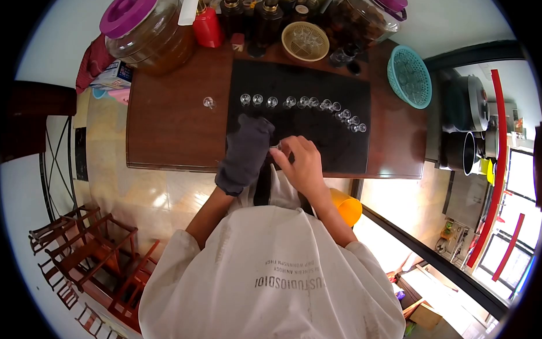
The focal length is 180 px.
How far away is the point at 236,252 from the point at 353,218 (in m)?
1.175

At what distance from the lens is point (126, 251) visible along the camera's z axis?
1159mm

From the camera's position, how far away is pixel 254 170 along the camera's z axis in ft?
1.010

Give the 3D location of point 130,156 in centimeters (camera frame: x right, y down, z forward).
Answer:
(-53.0, -4.7, 52.0)

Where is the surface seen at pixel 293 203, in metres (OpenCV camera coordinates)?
(0.049, 0.074, 0.381)

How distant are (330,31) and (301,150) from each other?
47.4 centimetres

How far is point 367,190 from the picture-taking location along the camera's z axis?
5.278 ft

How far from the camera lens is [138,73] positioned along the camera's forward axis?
466 millimetres

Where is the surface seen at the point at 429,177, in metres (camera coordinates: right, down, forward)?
(1.906, 0.104, 1.511)

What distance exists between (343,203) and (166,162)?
3.754 ft

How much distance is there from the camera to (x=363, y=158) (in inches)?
25.10

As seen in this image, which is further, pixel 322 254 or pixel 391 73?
pixel 391 73

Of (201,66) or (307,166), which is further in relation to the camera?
(201,66)

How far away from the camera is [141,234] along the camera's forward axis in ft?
4.227

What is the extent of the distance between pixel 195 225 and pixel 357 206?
1147mm

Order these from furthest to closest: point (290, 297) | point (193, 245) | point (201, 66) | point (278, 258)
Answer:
point (201, 66) → point (193, 245) → point (278, 258) → point (290, 297)

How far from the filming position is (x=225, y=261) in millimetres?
225

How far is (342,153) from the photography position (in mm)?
609

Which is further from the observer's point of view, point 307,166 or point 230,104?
point 230,104

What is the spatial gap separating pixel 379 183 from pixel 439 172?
1.004m

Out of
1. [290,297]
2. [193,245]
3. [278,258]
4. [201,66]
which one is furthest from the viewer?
[201,66]

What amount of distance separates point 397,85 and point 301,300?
2.460 feet

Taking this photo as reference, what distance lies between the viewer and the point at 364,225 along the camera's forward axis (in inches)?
58.85
